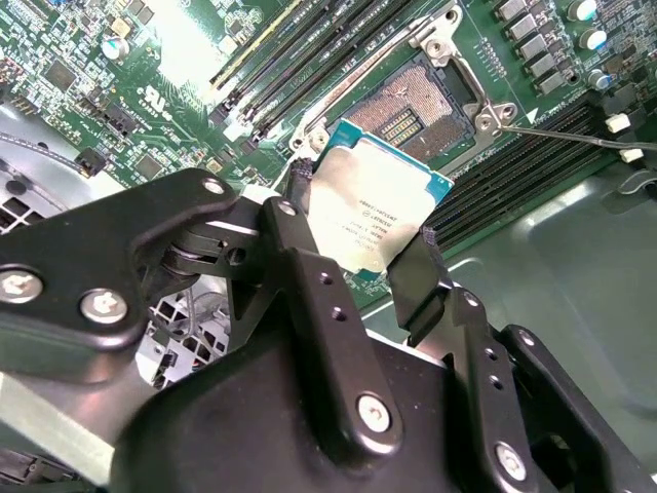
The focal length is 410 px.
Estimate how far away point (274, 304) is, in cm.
9.2
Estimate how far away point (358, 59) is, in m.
0.192
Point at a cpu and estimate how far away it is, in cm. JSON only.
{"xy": [382, 194], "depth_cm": 14.5}
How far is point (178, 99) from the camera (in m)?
0.206
